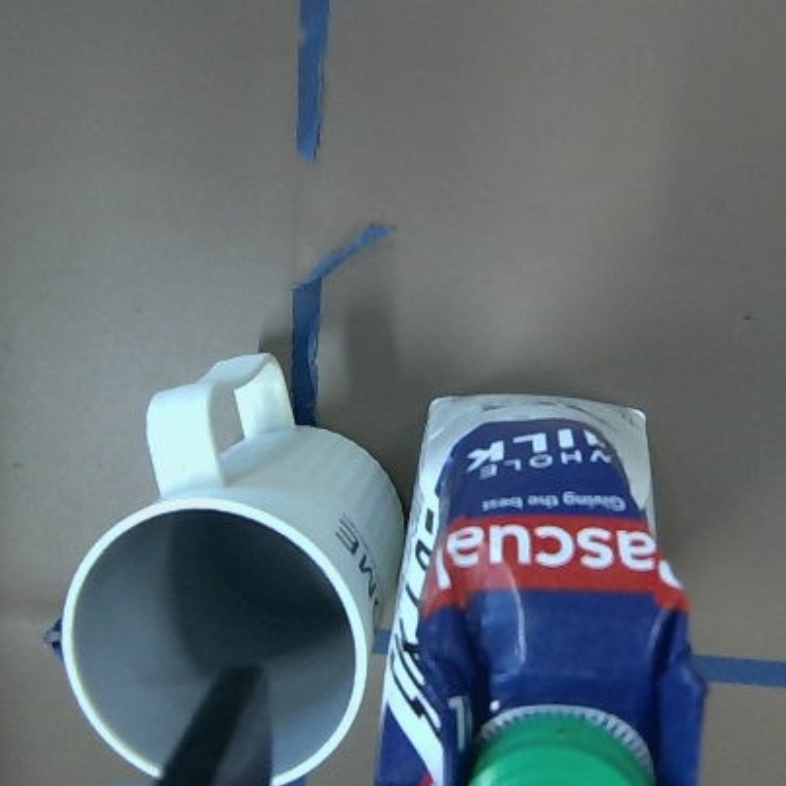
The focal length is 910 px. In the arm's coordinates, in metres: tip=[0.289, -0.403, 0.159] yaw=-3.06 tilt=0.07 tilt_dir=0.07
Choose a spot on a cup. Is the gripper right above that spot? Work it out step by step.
Cup: pixel (262, 560)
Where the gripper would land: (531, 646)
Gap right in the picture ≈ -0.098 m
Gap up in the picture ≈ -0.034 m (as if seen from straight overhead; perspective puts the point's pixel above the landing spot)
Picture right, in the arm's axes = (cos(yaw), sin(yaw)) = (cos(-3.06), sin(-3.06)) = (-0.997, -0.082)
Picture up, in the arm's axes = (-sin(yaw), cos(yaw)) = (0.082, -0.997)
Move = gap right * picture right + gap up * picture up = -0.098 * (-0.997, -0.082) + (-0.034) * (0.082, -0.997) = (0.095, 0.042) m
Goal = tip + move = (0.289, -0.403) + (0.095, 0.042) = (0.384, -0.361) m
Length of the move = sqrt(0.095^2 + 0.042^2) = 0.104 m
Lined up (within 0.02 m)? 0.104 >= 0.02, so no
